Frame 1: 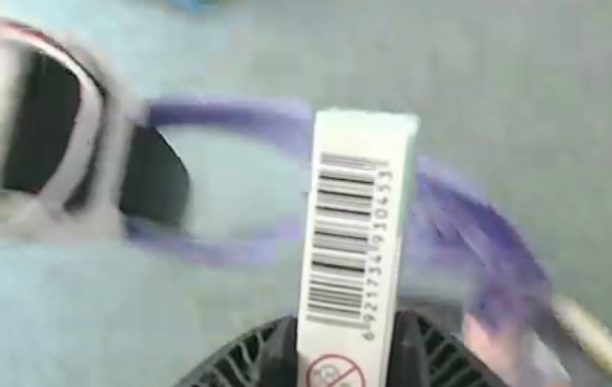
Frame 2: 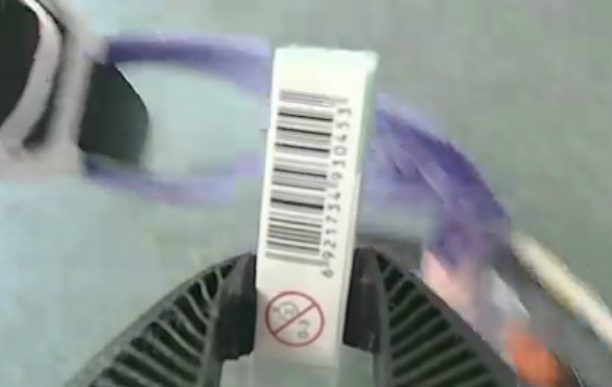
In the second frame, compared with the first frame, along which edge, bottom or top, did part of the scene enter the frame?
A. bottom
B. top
A. bottom
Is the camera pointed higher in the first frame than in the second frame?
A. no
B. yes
B. yes
